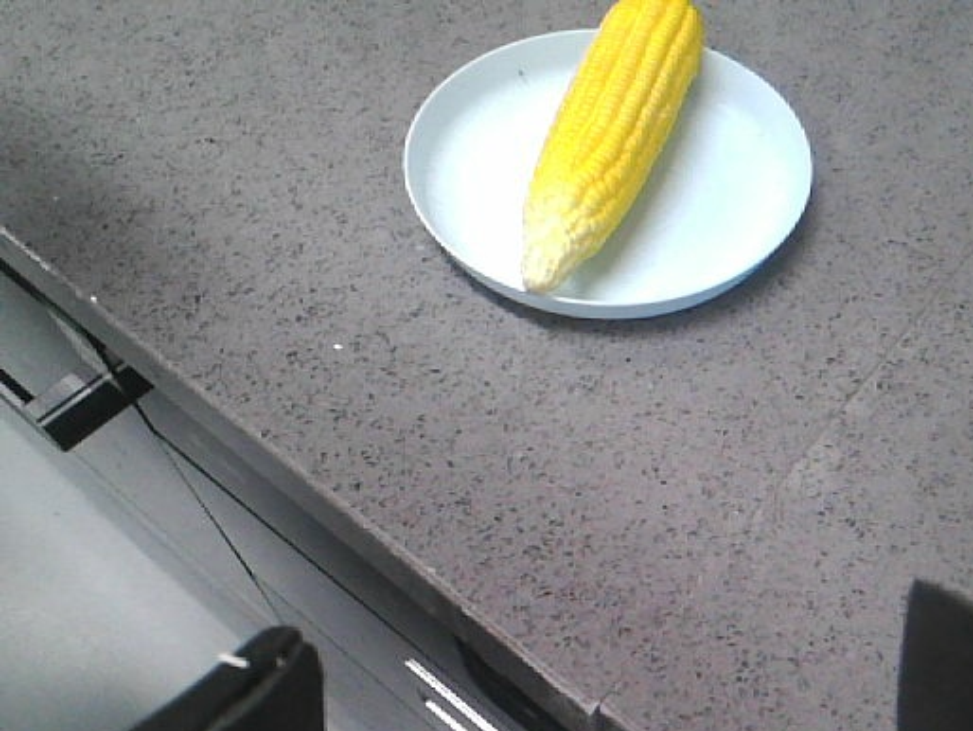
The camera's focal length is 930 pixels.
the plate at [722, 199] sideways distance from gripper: right by 5 cm
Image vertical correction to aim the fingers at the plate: up
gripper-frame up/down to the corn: up by 6 cm
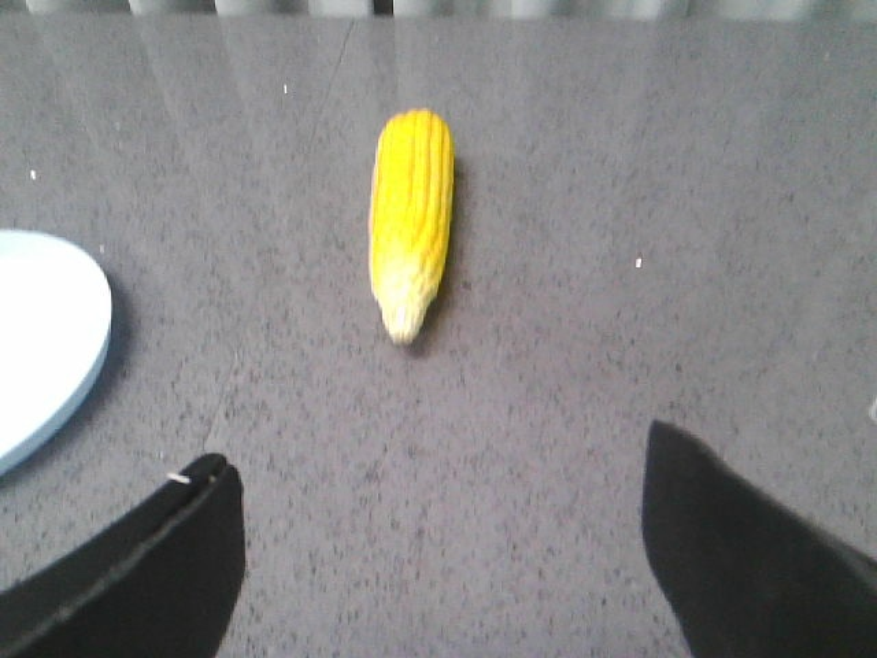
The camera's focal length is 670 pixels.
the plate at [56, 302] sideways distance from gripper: left by 22 cm
